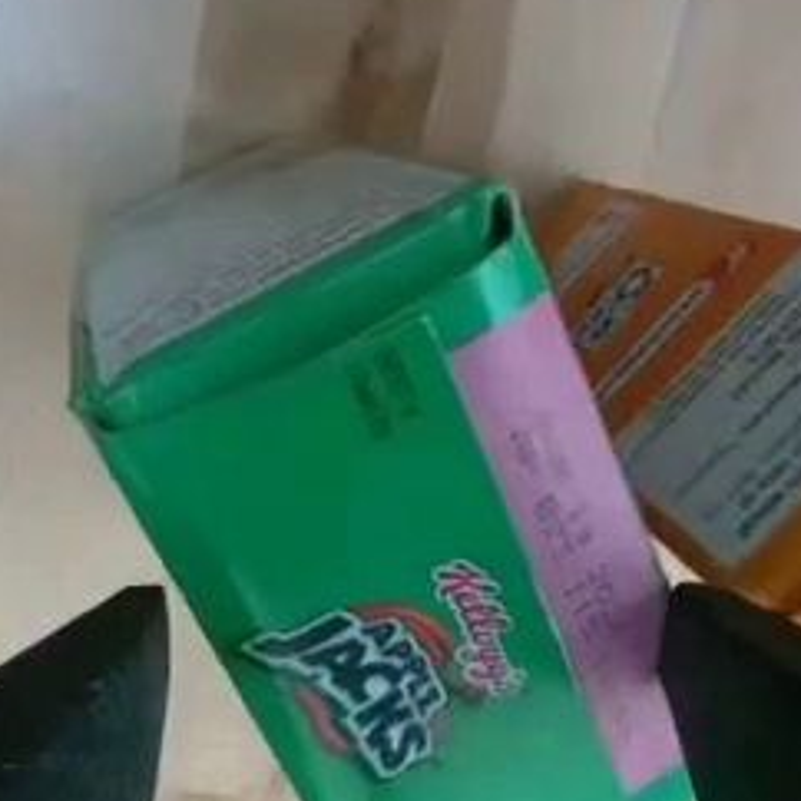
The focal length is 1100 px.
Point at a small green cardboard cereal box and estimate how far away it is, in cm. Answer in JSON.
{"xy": [398, 547], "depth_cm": 9.7}
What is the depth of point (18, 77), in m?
0.189
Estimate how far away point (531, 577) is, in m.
0.100
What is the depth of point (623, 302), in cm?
16.4
